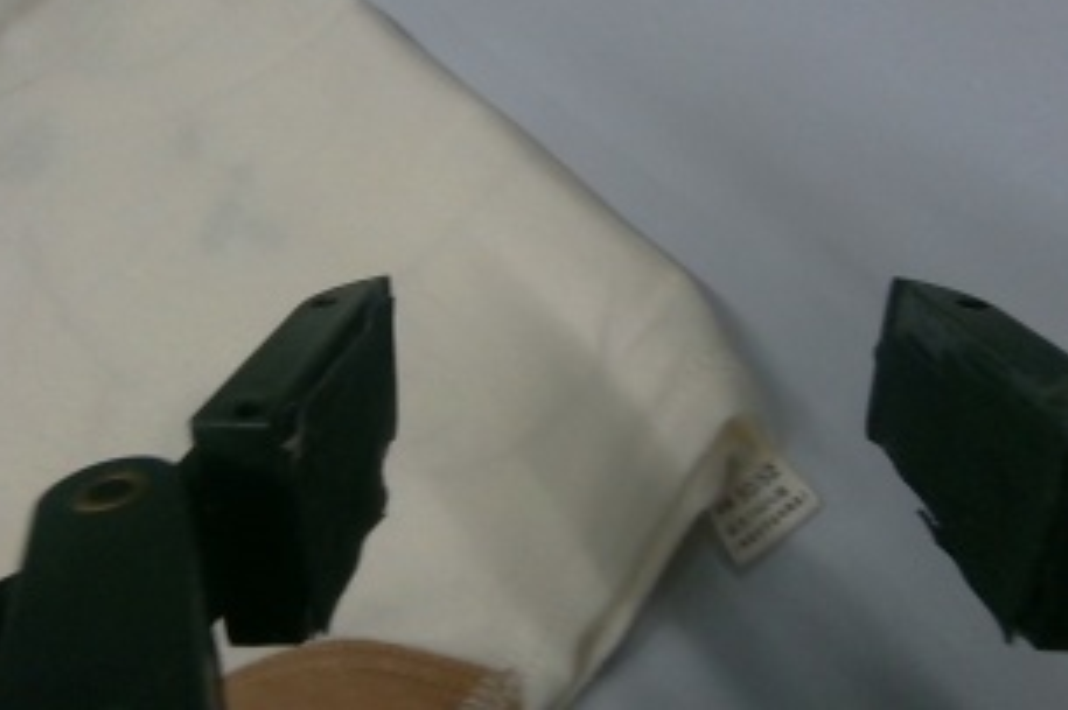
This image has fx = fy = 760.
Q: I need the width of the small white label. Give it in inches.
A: The small white label is roughly 0.5 inches across.
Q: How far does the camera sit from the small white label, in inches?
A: The depth of the small white label is 5.3 inches.
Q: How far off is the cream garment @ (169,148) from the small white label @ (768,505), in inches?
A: Straight-line distance, the small white label @ (768,505) to the cream garment @ (169,148): 6.7 inches.
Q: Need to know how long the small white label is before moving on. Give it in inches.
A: The real-world length of the small white label comes to approximately 0.7 inches.
